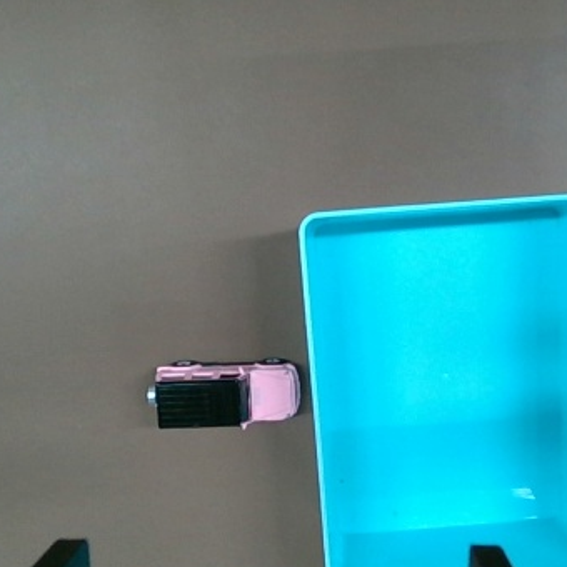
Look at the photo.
Query: For someone behind the camera facing the same way, is the bin at pixel (457, 207) on their right-hand side?
Result: yes
Query: In the camera image, which side of the jeep, left or right, is the one nearer the gripper?
Result: right
